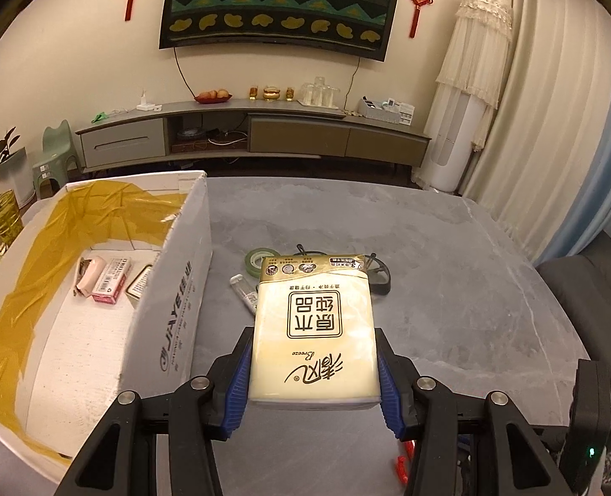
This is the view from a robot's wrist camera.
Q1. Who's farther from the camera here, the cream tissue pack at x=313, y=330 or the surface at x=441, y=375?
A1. the surface at x=441, y=375

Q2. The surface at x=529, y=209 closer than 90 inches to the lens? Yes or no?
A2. yes

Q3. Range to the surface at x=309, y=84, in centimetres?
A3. approximately 140.2 centimetres

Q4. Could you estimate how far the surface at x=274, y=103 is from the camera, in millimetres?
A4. approximately 1389 millimetres

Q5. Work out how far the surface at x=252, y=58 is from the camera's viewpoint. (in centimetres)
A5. approximately 128.9 centimetres

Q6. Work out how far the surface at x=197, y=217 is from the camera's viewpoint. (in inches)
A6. approximately 9.6 inches

